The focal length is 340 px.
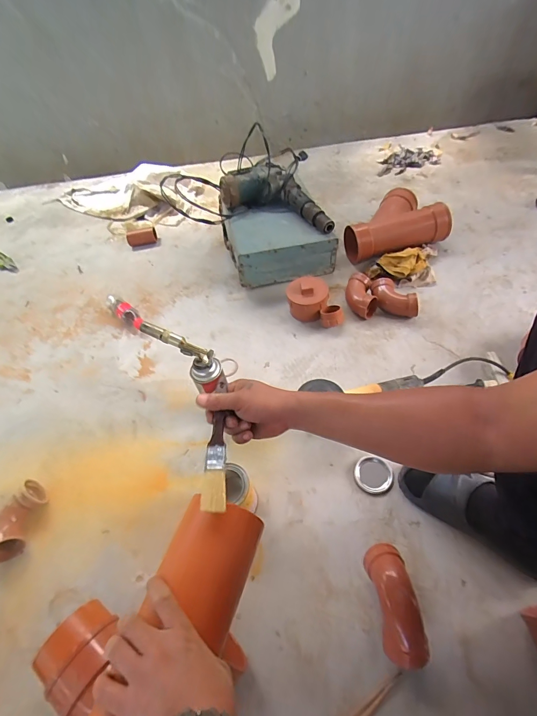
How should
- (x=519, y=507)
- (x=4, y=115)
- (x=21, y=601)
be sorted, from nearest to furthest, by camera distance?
1. (x=519, y=507)
2. (x=21, y=601)
3. (x=4, y=115)

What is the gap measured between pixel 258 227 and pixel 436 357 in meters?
0.604

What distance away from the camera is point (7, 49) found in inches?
56.90

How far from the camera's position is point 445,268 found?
94.8 cm

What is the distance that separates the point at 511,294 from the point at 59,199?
1.802 meters

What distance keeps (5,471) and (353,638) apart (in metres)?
0.771

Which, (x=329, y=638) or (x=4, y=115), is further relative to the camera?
(x=4, y=115)

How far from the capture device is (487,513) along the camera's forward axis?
52.1cm

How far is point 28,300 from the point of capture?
114.8cm

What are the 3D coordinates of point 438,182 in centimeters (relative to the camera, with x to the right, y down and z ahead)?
(58.5, -60.4, 117.9)

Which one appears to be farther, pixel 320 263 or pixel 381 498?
pixel 320 263

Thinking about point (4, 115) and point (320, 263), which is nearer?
point (320, 263)

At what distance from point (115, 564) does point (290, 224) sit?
36.13 inches

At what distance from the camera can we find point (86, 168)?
1.876 metres

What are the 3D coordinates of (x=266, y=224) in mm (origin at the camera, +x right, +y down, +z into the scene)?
(-7, -395, 1015)

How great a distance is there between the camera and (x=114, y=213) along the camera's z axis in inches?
55.99

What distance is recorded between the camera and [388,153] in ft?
4.305

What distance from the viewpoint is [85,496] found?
2.329 ft

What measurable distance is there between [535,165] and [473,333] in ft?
2.380

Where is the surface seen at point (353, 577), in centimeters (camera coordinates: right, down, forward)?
(14.2, 36.7, 57.3)

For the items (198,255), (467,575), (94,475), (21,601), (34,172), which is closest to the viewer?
(467,575)

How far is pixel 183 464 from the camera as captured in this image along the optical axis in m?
0.734

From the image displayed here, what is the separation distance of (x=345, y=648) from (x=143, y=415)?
0.597m
